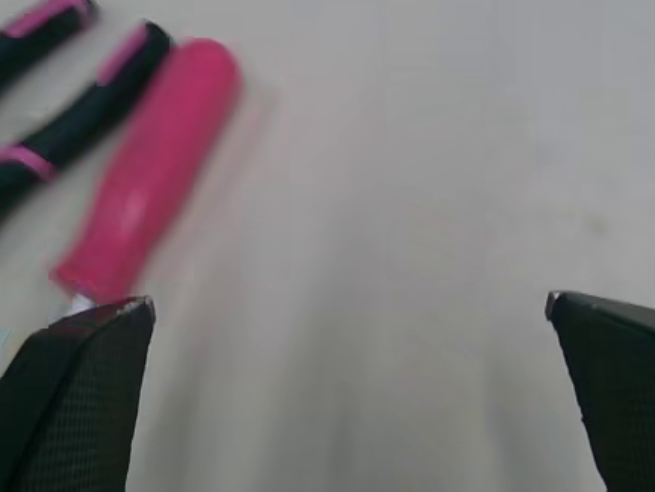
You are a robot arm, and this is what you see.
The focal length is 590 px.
the point at x=631, y=353 observed depth:
80mm
distance camera to the point at x=153, y=165:
153mm
the point at x=652, y=211 depth value:
161mm
measured depth of the point at x=636, y=385:
79mm
camera depth of the point at x=79, y=191:
166mm
the point at x=153, y=165 to the point at x=79, y=191 dist:
30mm
